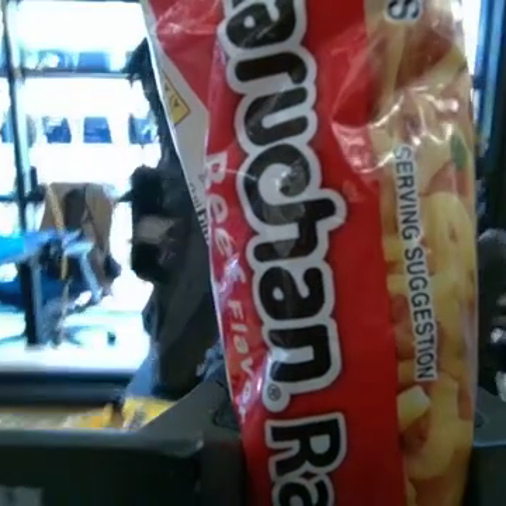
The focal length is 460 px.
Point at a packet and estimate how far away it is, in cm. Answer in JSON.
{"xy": [316, 89], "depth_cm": 5.8}
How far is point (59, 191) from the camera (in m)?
2.482
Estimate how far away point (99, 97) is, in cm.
306.9
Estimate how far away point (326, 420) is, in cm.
5.6
